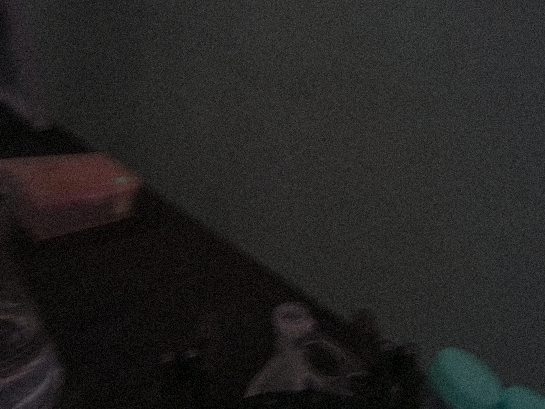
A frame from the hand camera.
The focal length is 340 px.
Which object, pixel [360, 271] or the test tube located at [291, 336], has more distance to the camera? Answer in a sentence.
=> Given pixel [360, 271] and the test tube located at [291, 336], the farther one from the lens is pixel [360, 271].
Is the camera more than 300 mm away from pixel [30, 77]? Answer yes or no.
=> yes
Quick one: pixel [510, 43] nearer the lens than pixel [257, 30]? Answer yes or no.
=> yes
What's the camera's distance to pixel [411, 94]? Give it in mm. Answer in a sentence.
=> The distance between the camera and pixel [411, 94] comes out to 608 mm.
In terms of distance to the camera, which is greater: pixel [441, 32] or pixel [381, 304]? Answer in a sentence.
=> Checking pixel [441, 32] against pixel [381, 304], the farther from the camera turns out to be pixel [381, 304].
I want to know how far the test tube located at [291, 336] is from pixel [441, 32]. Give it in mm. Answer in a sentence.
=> Pixel [441, 32] lies at a distance from the test tube located at [291, 336] of about 598 mm.
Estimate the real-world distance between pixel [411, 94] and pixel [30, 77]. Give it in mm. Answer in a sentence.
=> In the real scene, pixel [411, 94] and pixel [30, 77] are separated by 638 mm, point to point.
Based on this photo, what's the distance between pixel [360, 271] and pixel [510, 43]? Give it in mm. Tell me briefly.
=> As the crow flies, pixel [360, 271] to pixel [510, 43] is 491 mm.
